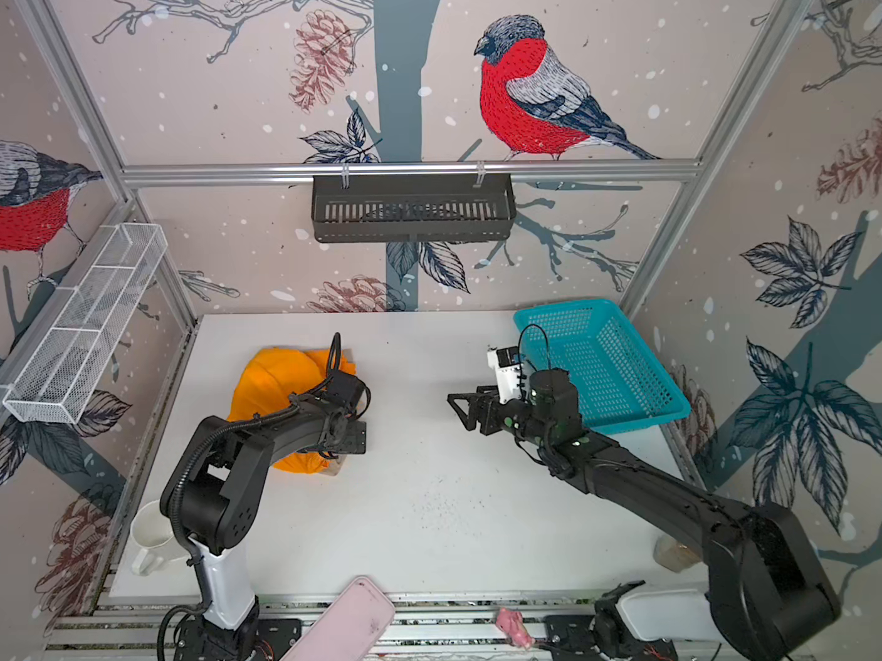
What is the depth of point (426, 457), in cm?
96.2
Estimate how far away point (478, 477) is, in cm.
93.7
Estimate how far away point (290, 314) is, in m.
1.266
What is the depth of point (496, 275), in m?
1.187
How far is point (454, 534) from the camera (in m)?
0.865
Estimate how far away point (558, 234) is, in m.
1.091
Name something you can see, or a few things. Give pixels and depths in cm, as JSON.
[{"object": "white wire mesh shelf", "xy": [54, 385], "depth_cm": 70.4}, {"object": "aluminium horizontal frame bar", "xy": [135, 173], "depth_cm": 93.8}, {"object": "small pink crumpled object", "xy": [513, 623], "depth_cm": 72.9}, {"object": "black hanging wire basket", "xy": [479, 205], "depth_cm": 95.2}]
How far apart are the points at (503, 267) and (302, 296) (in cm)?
53.1
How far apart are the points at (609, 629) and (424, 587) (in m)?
0.294
